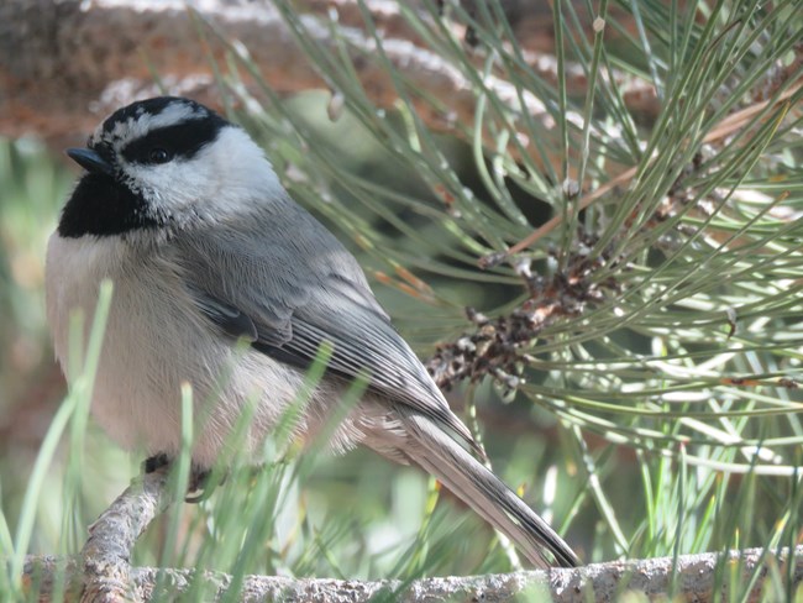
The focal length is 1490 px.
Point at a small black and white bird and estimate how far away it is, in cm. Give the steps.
Location: (232, 289)
Edges: (69, 156), (573, 564)
Size in pixels = sqrt((573 - 69)^2 + (564 - 156)^2) = 648 px
Physical size ≈ 12.2 cm
Distance = focal length * physical size / size in pixels = 1490 * 12.2 / 648 = 28.1 cm
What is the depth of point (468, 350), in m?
0.251
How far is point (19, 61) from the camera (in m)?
0.306
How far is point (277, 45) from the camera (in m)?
0.314
